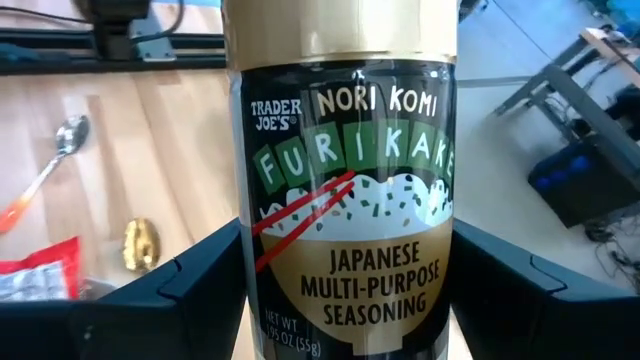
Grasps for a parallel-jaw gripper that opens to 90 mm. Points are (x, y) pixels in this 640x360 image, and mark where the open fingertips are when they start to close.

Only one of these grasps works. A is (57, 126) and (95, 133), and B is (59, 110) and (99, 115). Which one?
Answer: A

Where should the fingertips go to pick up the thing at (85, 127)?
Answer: [[52, 130], [96, 138]]

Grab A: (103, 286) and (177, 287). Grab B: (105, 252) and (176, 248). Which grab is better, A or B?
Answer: B

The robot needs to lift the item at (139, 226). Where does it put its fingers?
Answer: [[114, 246], [169, 248]]

